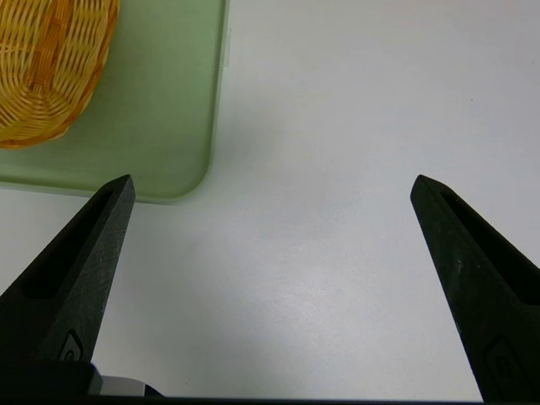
Is distance camera to pixel 479,97 smaller than 68 centimetres? Answer yes or no.
Answer: Yes.
What's the distance between the yellow oval basket at 17,72 and pixel 166,390? No need to be exact. Say it as you would aloud.
Answer: Twenty-six centimetres.
How far back is pixel 316,37 relative to the yellow oval basket at 17,72, as seen by the camera? No need to be exact. Say it as you would aloud.
Answer: Five centimetres.
